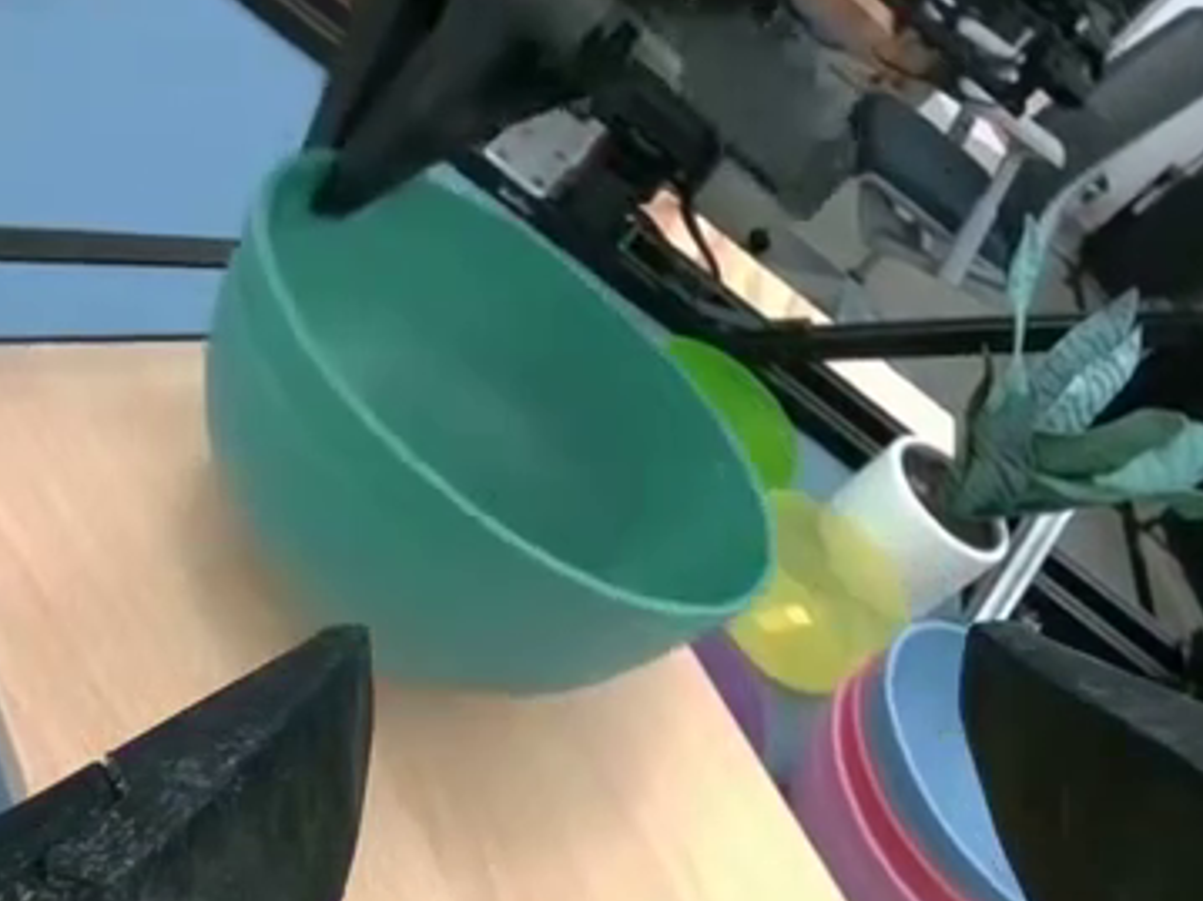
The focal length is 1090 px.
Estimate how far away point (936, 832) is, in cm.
37.2
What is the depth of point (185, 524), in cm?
26.9
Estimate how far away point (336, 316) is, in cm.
28.8
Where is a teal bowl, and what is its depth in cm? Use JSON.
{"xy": [484, 470], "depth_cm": 31.4}
